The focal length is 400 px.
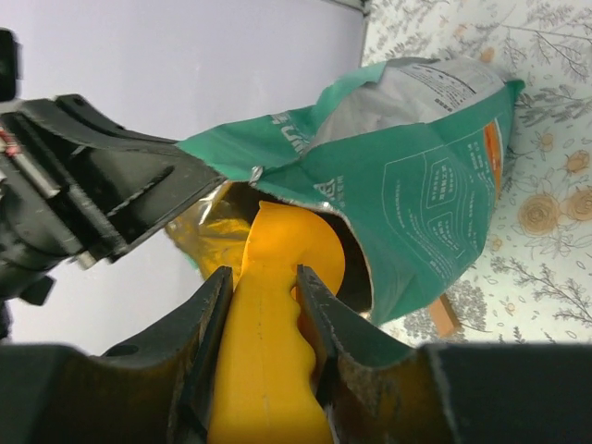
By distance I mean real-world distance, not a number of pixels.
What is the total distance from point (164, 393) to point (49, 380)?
0.082 feet

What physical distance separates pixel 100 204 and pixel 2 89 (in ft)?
0.306

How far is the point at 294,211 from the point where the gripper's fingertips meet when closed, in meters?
0.049

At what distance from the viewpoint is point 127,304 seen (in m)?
0.703

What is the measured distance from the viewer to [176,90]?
2.258 ft

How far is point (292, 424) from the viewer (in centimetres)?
6.9

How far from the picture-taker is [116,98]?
0.653 meters

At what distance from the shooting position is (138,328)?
0.715 meters

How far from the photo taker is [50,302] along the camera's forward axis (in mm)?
653

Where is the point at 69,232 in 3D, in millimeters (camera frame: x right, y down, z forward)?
(-128, 6, 216)

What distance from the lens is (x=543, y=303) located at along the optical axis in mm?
378

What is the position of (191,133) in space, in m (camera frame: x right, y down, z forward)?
(-0.187, -0.159, 0.708)

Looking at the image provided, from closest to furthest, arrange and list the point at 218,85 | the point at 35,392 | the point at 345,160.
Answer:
the point at 35,392, the point at 345,160, the point at 218,85

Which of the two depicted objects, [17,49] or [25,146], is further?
[17,49]

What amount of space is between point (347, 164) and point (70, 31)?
0.628 m

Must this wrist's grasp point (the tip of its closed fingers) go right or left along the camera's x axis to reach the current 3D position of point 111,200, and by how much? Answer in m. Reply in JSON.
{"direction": "left", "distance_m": 0.097}

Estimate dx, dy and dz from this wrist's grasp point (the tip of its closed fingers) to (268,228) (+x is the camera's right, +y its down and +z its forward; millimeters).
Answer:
(0, -17, 29)

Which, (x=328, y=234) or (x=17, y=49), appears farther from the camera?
(x=17, y=49)

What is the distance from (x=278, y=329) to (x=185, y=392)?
3.8 centimetres

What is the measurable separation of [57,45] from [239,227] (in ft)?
1.930

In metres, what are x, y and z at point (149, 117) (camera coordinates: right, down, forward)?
(-0.254, -0.182, 0.677)

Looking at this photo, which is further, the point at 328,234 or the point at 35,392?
the point at 328,234

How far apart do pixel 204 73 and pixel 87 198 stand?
1.798ft

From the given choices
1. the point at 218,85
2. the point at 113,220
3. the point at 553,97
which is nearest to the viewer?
the point at 113,220

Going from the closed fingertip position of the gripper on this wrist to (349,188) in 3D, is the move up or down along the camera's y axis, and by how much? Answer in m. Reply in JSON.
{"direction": "up", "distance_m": 0.037}

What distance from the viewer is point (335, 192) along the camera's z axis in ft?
0.642

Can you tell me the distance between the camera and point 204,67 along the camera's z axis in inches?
27.63
